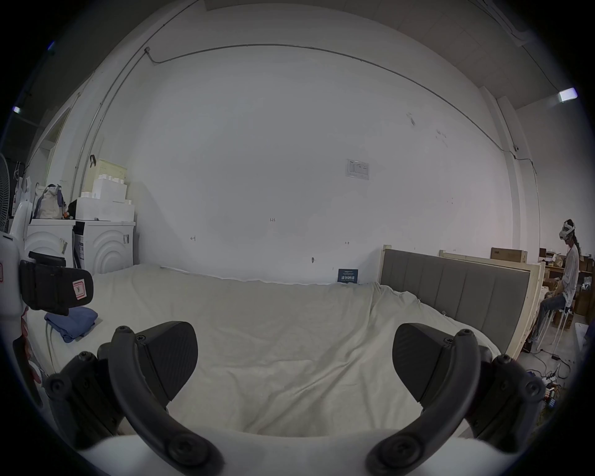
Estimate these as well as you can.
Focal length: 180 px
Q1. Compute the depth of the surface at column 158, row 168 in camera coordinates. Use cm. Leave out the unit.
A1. 120.7

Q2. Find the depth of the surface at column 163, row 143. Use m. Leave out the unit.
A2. 1.198

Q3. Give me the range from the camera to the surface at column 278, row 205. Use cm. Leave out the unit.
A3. 133.3

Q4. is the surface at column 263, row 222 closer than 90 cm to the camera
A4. no

